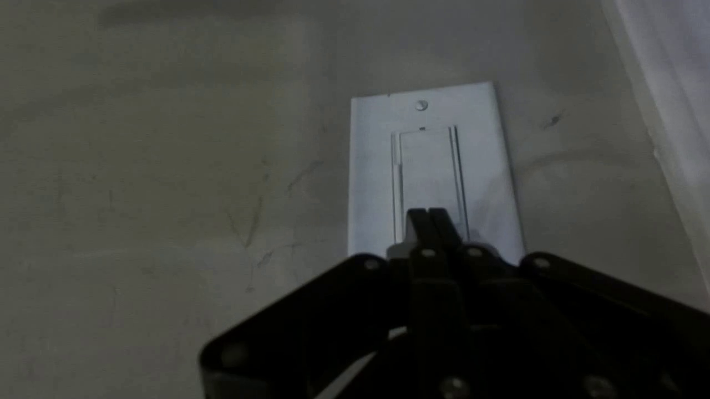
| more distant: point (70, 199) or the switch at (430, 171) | Point (70, 199). |
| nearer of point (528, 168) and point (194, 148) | Point (528, 168). |
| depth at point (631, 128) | 20cm. |
